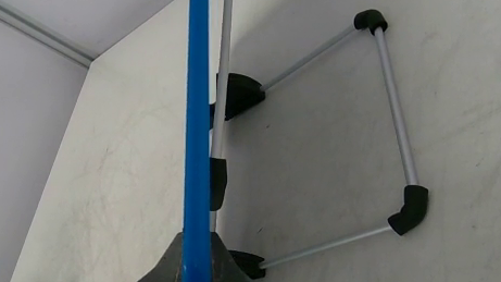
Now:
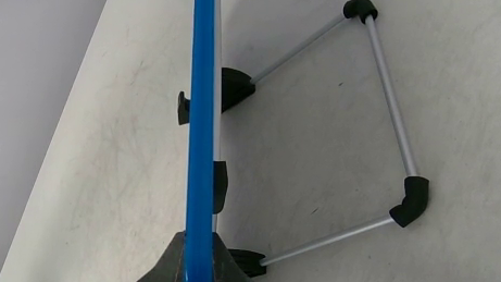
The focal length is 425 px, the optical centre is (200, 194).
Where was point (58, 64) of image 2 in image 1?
[31, 166]
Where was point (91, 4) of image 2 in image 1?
[61, 112]
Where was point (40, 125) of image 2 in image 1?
[15, 224]
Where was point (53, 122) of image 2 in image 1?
[28, 220]
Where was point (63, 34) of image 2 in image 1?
[36, 139]
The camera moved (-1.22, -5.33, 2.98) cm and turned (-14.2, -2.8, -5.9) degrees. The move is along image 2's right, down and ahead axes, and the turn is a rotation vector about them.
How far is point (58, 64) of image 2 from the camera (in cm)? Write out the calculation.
Match in image 1: (31, 166)
Lens distortion: small
Corrected for the turn = (31, 166) rotated by (14.2, 2.8, 5.9) degrees = (56, 41)
Shift in y = 41 - 64 = -23 px
Pixels from centre = 41 - 194 = -153 px
Depth = (focal length · move down - pixels from centre · move ahead) / shift = (425 · (-5.33) - (-153) · 2.98) / (-23) = (-2265.25 - (-455.94)) / (-23) = -1809.31 / (-23) = 78.7 cm
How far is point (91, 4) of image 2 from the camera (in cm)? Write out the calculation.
Match in image 1: (61, 112)
Lens distortion: small
Corrected for the turn = (61, 112) rotated by (14.2, 2.8, 5.9) degrees = (88, -17)
Shift in y = -17 - 4 = -21 px
Pixels from centre = -17 - 194 = -211 px
Depth = (focal length · move down - pixels from centre · move ahead) / shift = (425 · (-5.33) - (-211) · 2.98) / (-21) = (-2265.25 - (-628.78)) / (-21) = -1636.47 / (-21) = 77.9 cm
